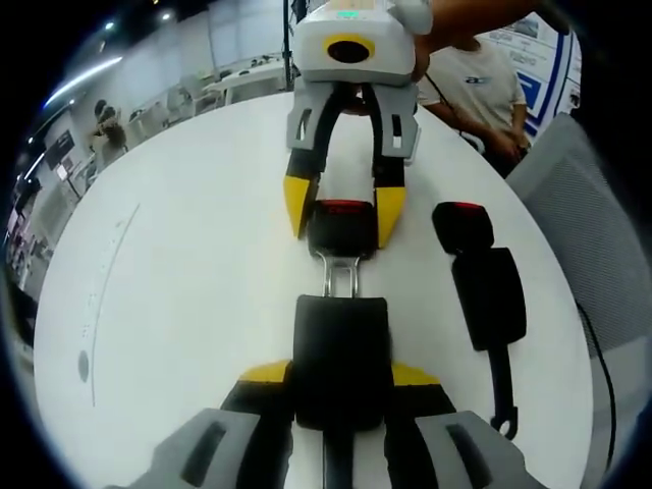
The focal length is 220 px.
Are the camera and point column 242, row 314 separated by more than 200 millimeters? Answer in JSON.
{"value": false}
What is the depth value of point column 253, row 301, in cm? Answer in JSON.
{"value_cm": 14.3}
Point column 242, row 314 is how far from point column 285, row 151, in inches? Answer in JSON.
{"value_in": 8.6}
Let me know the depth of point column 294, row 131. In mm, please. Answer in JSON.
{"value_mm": 146}
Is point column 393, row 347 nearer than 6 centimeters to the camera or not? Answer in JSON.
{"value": false}
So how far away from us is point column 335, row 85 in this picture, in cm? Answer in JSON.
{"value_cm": 12.7}
